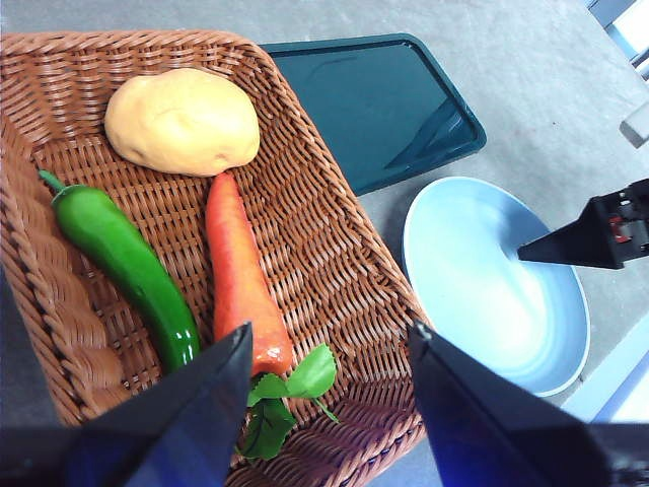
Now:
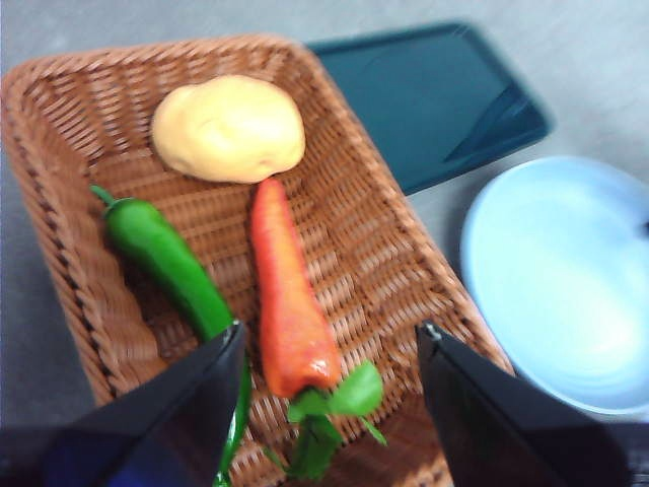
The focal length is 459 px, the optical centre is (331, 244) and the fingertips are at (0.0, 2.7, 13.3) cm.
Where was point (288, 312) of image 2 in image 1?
[244, 302]
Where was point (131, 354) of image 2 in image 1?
[82, 340]
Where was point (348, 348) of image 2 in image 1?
[297, 339]
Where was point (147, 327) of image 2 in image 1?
[96, 316]
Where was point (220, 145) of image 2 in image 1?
[178, 136]
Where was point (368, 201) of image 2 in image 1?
[319, 199]
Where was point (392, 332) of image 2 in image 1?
[340, 324]
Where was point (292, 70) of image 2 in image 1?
[248, 69]
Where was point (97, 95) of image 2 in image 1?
[48, 79]
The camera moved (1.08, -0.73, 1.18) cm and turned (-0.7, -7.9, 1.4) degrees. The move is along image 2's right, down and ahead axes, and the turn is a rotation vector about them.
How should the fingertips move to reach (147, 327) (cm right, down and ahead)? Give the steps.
Same point in image 1: (96, 316)
Lens distortion: small
With the camera's turn undone = (96, 316) rotated by (0.7, 7.9, -1.4) degrees = (173, 311)
Shift in x = 173 - 147 = 26 px
Pixels from centre = 173 - 331 = -158 px
Depth = (focal length * move right - pixels from centre * move ahead) / shift = (459 * 1.08 - (-158) * 1.18) / 26 = (495.72 - (-186.44)) / 26 = 682.16 / 26 = 26.2 cm
Right of the camera = (x - centre x) * depth / focal length = (147 - 331) * 26.2 / 459 = -10.5 cm
Down from the camera = (y - centre y) * depth / focal length = (327 - 244) * 26.2 / 459 = 4.7 cm
From the fingertips = (right, down, depth) - fingertips = (-10.5, 4.7, 26.2) - (0.0, 2.7, 13.3) = (-10.5, 2.0, 12.9) cm
Would the fingertips close on that exact spot? no
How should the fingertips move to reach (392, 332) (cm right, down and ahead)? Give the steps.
Same point in image 1: (340, 324)
Lens distortion: small
With the camera's turn undone = (340, 324) rotated by (0.7, 7.9, -1.4) degrees = (406, 318)
Shift in x = 406 - 392 = 14 px
Pixels from centre = 406 - 331 = 75 px
Depth = (focal length * move right - pixels from centre * move ahead) / shift = (459 * 1.08 - 75 * 1.18) / 14 = (495.72 - 88.5) / 14 = 407.22 / 14 = 29.1 cm
Right of the camera = (x - centre x) * depth / focal length = (392 - 331) * 29.1 / 459 = 3.9 cm
Down from the camera = (y - centre y) * depth / focal length = (332 - 244) * 29.1 / 459 = 5.6 cm
From the fingertips = (right, down, depth) - fingertips = (3.9, 5.6, 29.1) - (0.0, 2.7, 13.3) = (3.9, 2.9, 15.8) cm
Would the fingertips close on that exact spot? no
